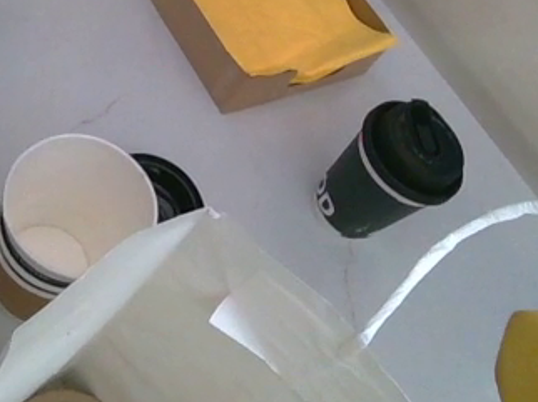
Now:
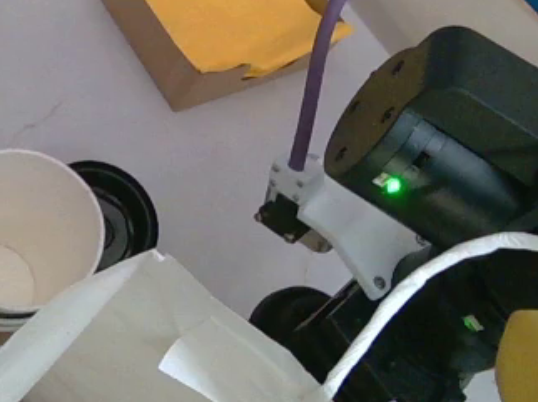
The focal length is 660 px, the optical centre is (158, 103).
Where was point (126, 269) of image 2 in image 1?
[183, 225]
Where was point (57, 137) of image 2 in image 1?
[112, 132]
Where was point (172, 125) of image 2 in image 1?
[221, 127]
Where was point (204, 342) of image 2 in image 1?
[252, 297]
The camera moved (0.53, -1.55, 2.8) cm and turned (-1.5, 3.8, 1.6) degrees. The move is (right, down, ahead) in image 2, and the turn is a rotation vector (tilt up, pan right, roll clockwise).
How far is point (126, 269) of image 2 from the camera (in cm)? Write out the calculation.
Match in image 1: (183, 225)
Lens distortion: small
Without the rotation = (183, 225) rotated by (1.5, -3.8, -1.6) degrees = (142, 207)
Parallax in y = 207 - 269 = -62 px
Pixels from centre = 207 - 103 = 104 px
Depth = (focal length * move down - pixels from centre * move ahead) / parallax = (660 * (-1.55) - 104 * 2.8) / (-62) = (-1023 - 291.2) / (-62) = -1314.2 / (-62) = 21.2 cm
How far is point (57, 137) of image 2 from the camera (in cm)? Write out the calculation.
Match in image 1: (112, 132)
Lens distortion: small
Without the rotation = (112, 132) rotated by (1.5, -3.8, -1.6) degrees = (68, 117)
Parallax in y = 117 - 137 = -20 px
Pixels from centre = 117 - 103 = 14 px
Depth = (focal length * move down - pixels from centre * move ahead) / parallax = (660 * (-1.55) - 14 * 2.8) / (-20) = (-1023 - 39.2) / (-20) = -1062.2 / (-20) = 53.1 cm
